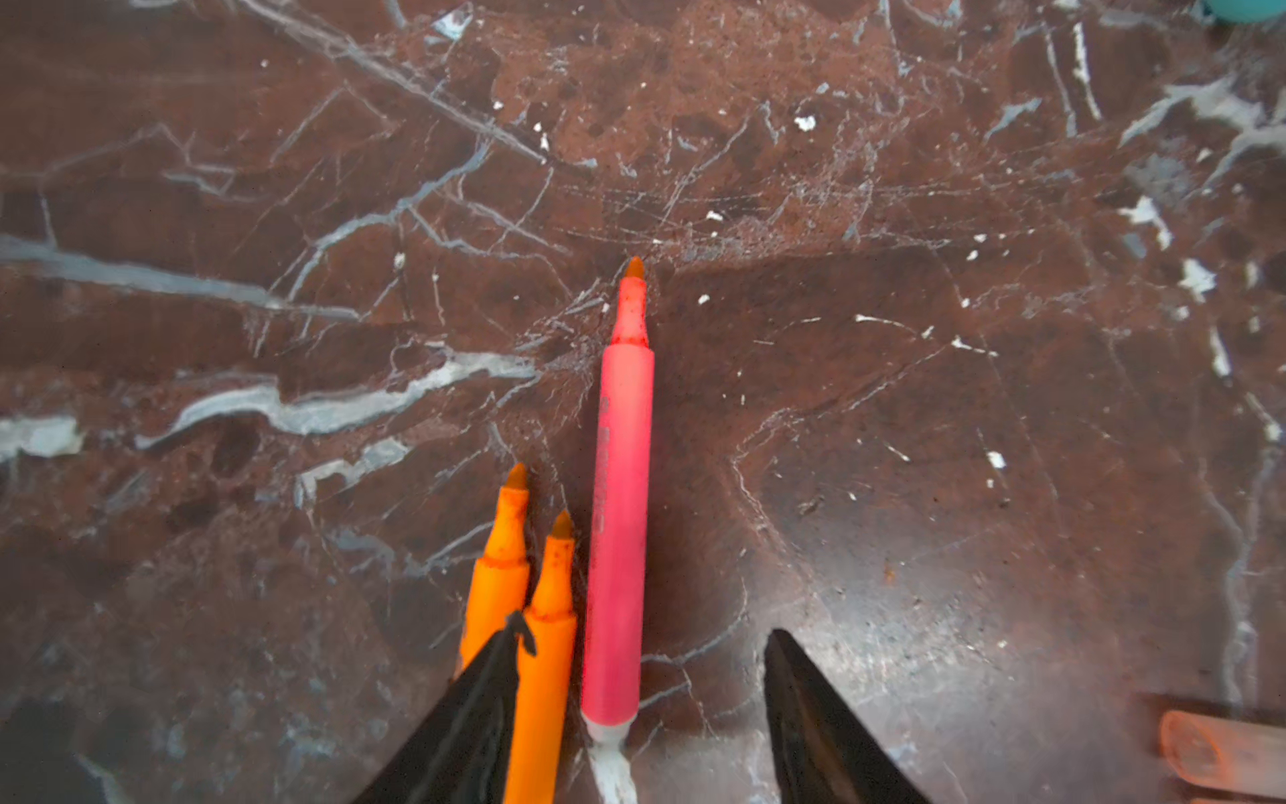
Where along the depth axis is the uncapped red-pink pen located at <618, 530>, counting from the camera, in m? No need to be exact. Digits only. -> 0.12
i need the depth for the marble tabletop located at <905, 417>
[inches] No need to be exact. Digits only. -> 5
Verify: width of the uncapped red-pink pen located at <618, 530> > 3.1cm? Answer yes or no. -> No
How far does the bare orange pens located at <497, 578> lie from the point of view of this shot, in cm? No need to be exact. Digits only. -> 12
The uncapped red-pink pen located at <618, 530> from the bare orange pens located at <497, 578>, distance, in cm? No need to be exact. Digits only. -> 3
